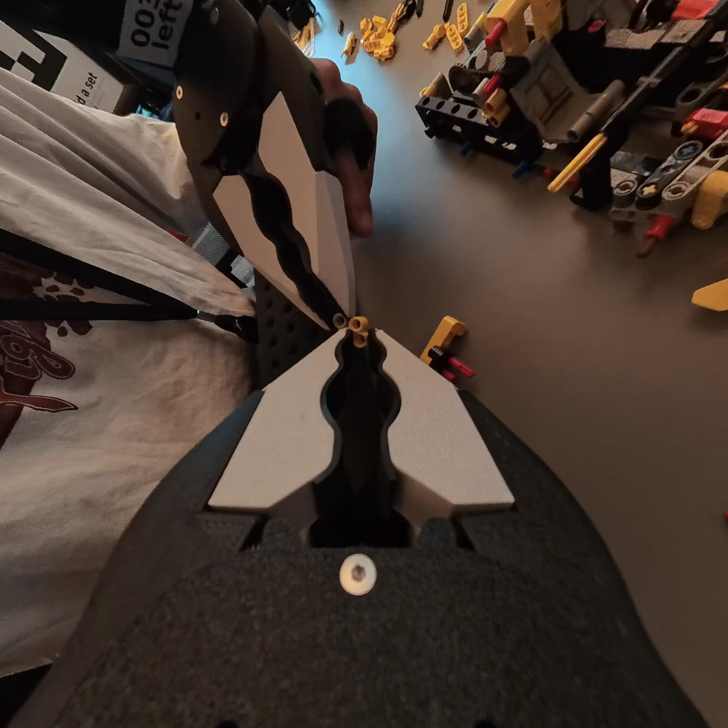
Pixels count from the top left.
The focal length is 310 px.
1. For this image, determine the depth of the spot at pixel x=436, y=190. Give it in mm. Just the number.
218
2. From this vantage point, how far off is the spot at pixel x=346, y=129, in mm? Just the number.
151
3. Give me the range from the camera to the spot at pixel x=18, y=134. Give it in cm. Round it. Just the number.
25
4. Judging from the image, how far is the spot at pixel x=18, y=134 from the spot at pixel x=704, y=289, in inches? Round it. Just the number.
18
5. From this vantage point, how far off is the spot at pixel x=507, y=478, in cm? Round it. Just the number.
7
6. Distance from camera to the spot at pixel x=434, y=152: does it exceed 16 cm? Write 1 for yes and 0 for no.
1
